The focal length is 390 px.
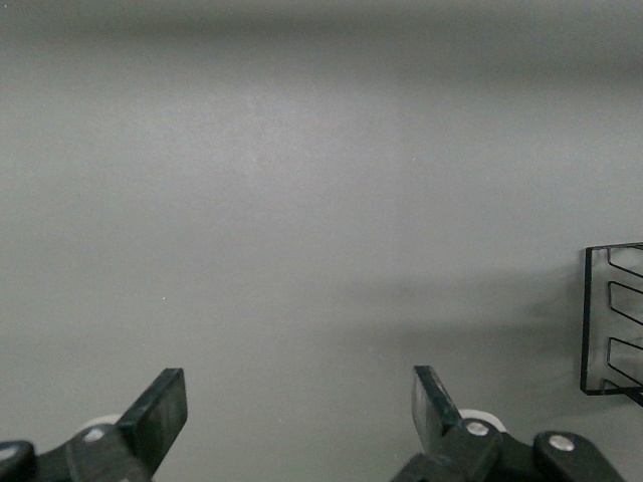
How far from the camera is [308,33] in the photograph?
1.763 ft

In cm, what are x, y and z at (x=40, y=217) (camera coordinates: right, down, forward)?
(-43.1, -4.2, 58.5)

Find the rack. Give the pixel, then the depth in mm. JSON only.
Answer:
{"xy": [613, 321], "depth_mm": 578}

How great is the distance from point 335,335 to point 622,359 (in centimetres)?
43.7

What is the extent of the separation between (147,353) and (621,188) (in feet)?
2.467

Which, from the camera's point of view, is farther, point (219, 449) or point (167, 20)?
point (219, 449)

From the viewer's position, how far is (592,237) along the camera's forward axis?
0.564 meters

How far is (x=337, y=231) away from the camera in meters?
0.574

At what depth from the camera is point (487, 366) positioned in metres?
0.596

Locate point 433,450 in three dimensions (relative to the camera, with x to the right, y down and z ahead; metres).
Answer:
(0.030, 0.057, 0.107)

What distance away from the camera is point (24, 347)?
24.24 inches

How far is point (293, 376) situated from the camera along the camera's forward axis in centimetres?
60.8

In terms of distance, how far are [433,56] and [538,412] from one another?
1.830 ft

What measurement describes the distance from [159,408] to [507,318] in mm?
568

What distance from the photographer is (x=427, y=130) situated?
0.550 metres

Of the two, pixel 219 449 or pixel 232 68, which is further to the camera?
pixel 219 449

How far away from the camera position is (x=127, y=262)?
1.939ft
